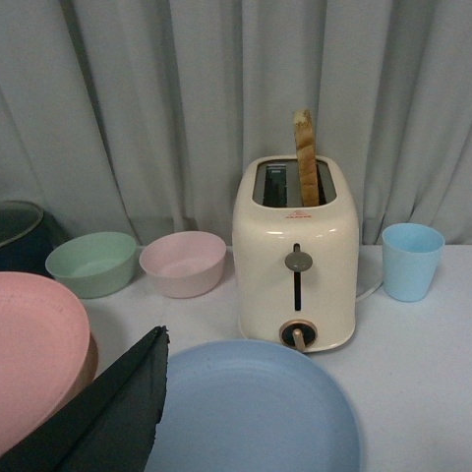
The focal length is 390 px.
Based on this photo, what's the distance between the pink plate @ (15, 354) and the light blue plate @ (251, 408)?
[1] 28 centimeters [2] 11 centimeters [3] 17 centimeters [4] 7 centimeters
[1]
What width must the gripper clear to close on the blue cup?
[1] 7 centimeters [2] 14 centimeters
[1]
What is the longest measurement of the blue cup?
[1] 16 centimeters [2] 10 centimeters
[2]
Which is the far one, the light blue plate @ (251, 408) or the blue cup?
[1] the light blue plate [2] the blue cup
[2]
